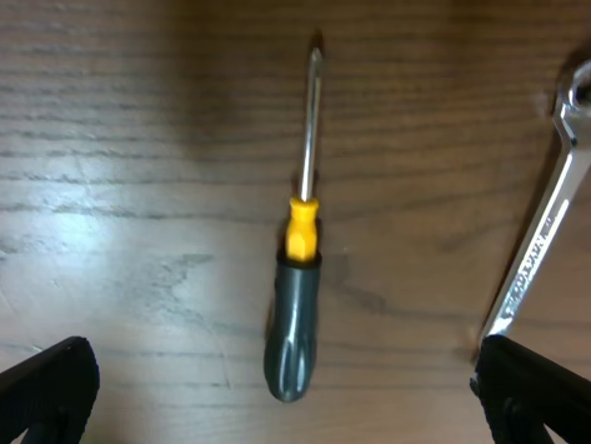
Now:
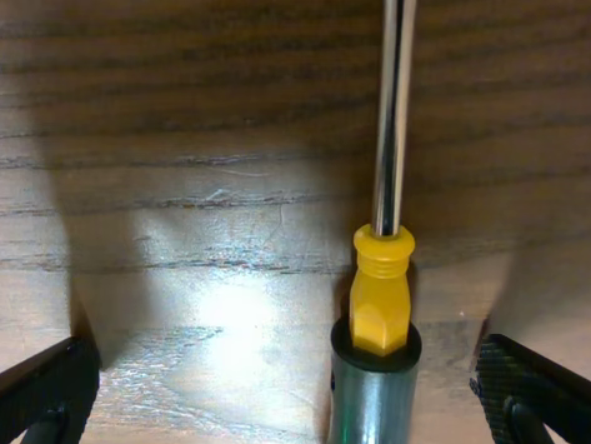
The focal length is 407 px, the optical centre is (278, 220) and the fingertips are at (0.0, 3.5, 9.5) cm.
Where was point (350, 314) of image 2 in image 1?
[286, 241]
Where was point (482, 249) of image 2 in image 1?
[354, 213]
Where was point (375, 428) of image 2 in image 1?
[297, 303]
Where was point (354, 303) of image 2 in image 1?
[288, 234]
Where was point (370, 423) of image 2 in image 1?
[294, 300]
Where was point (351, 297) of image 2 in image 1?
[287, 232]
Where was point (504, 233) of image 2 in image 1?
[364, 205]
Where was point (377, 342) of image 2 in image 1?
[300, 254]
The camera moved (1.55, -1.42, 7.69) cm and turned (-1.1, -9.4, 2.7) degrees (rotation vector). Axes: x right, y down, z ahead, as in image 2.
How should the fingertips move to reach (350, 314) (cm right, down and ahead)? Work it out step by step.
Match in image 1: (286, 241)
Lens distortion: small
Without the rotation = (286, 241) rotated by (1.1, 9.4, -2.7) degrees = (354, 231)
Parallax in y = 231 - 314 = -83 px
Pixels from centre = 231 - 220 = 11 px
Depth = (focal length · move down - pixels from centre · move ahead) / parallax = (407 · (-1.42) - 11 · 7.69) / (-83) = (-577.94 - 84.59) / (-83) = -662.53 / (-83) = 8.0 cm
Right of the camera = (x - centre x) · depth / focal length = (350 - 278) · 8.0 / 407 = 1.4 cm
Down from the camera = (y - centre y) · depth / focal length = (314 - 220) · 8.0 / 407 = 1.8 cm
From the fingertips = (right, down, depth) - fingertips = (1.4, 1.8, 8.0) - (0.0, 3.5, 9.5) = (1.4, -1.7, -1.5) cm
Between the fingers? no
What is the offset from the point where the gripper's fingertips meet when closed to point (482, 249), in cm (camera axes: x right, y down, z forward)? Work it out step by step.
Match in image 1: (354, 213)
Lens distortion: small
Without the rotation = (354, 213) rotated by (1.1, 9.4, -2.7) degrees = (425, 199)
Parallax in x = 425 - 482 = -57 px
Pixels from centre = 425 - 278 = 147 px
Depth = (focal length · move right - pixels from centre · move ahead) / parallax = (407 · 1.55 - 147 · 7.69) / (-57) = (630.85 - 1130.43) / (-57) = -499.58 / (-57) = 8.8 cm
Right of the camera = (x - centre x) · depth / focal length = (482 - 278) · 8.8 / 407 = 4.4 cm
Down from the camera = (y - centre y) · depth / focal length = (249 - 220) · 8.8 / 407 = 0.6 cm
From the fingertips = (right, down, depth) - fingertips = (4.4, 0.6, 8.8) - (0.0, 3.5, 9.5) = (4.4, -2.9, -0.7) cm
Between the fingers? no
